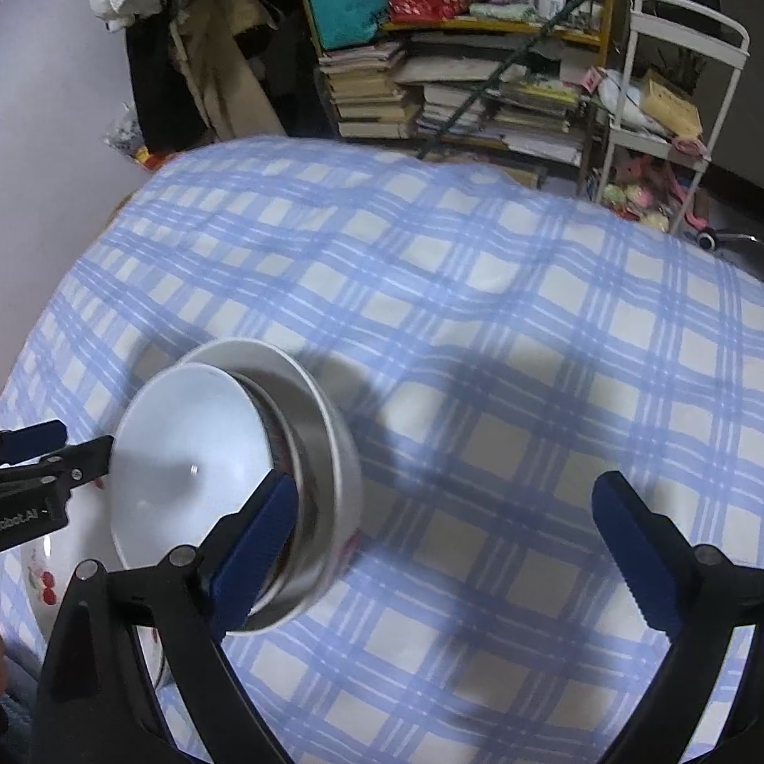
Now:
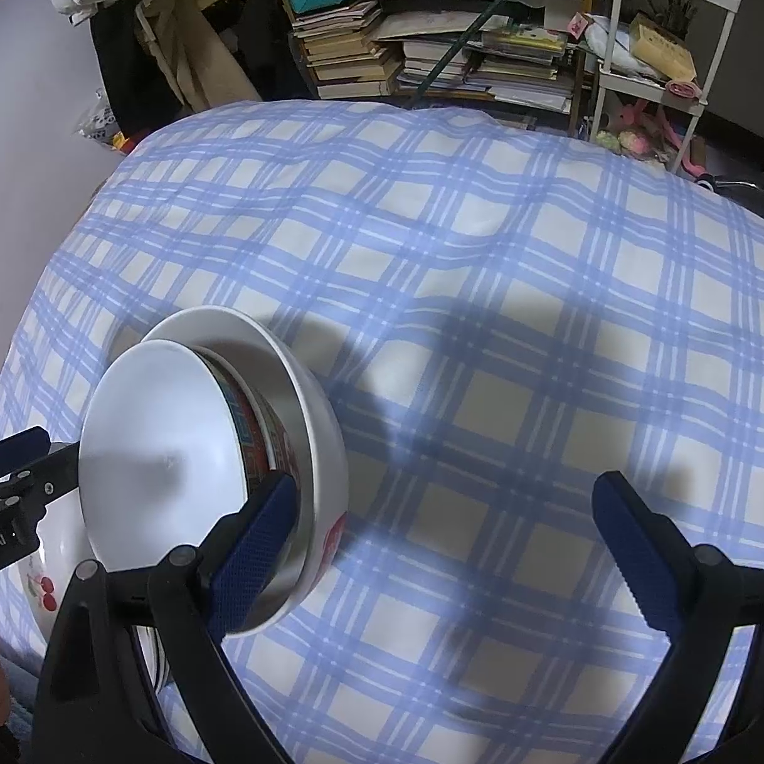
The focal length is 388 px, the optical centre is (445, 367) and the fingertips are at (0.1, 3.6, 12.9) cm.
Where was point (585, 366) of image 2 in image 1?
[579, 413]
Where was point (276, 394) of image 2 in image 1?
[301, 421]
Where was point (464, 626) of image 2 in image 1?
[460, 640]
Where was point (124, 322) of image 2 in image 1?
[151, 339]
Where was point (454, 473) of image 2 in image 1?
[458, 502]
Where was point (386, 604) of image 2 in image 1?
[389, 618]
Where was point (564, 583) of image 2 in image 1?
[552, 604]
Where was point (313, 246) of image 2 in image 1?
[339, 290]
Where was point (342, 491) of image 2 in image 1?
[356, 513]
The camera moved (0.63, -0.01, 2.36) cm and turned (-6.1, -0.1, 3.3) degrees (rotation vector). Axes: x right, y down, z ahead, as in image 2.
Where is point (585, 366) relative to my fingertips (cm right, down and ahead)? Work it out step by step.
Same point in image 1: (579, 413)
Lens distortion: small
Corrected for the turn = (579, 413) rotated by (6.1, 0.1, -3.3) degrees = (580, 364)
Parallax in x = 580 - 585 = -5 px, too small to triangulate
Depth ≈ 17.6 cm
Right of the camera ≈ 6.7 cm
Down from the camera ≈ 0.0 cm
From the fingertips = (right, down, depth) - fingertips = (6.7, 0.0, 17.6) - (0.1, 3.6, 12.9) = (6.6, -3.6, 4.7) cm
Between the fingers? no
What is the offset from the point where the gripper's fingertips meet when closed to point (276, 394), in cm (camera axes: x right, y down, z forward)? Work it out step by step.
Same point in image 1: (301, 421)
Lens distortion: too large to triangulate
Depth ≈ 16.0 cm
Right of the camera ≈ -7.5 cm
Down from the camera ≈ 1.2 cm
From the fingertips = (right, down, depth) - fingertips = (-7.5, 1.2, 16.0) - (0.1, 3.6, 12.9) = (-7.6, -2.4, 3.1) cm
Between the fingers? no
